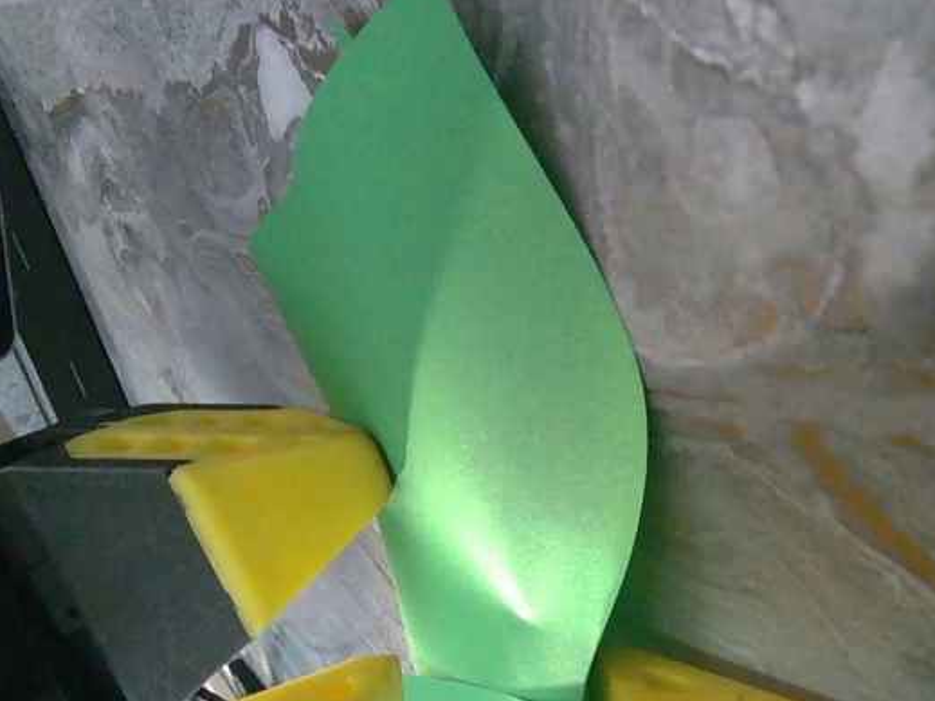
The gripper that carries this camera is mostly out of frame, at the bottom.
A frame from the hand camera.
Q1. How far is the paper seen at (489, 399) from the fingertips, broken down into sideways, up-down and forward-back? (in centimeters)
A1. left by 0.1 centimetres, then up by 3.2 centimetres, then forward by 2.0 centimetres

